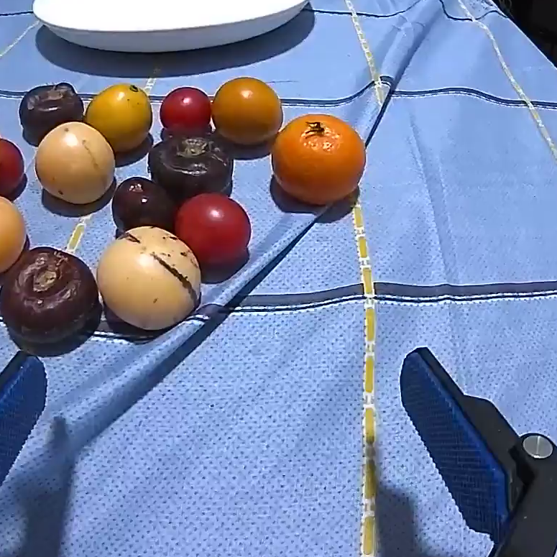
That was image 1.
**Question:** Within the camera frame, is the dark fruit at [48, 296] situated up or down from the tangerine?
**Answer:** down

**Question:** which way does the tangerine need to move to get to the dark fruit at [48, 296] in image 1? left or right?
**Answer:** left

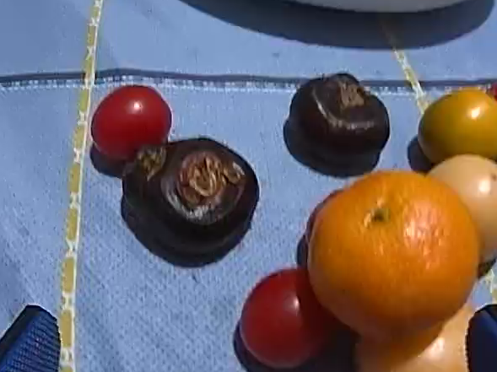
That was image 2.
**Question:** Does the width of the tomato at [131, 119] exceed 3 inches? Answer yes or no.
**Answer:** no

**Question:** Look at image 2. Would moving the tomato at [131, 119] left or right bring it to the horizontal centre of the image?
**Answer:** right

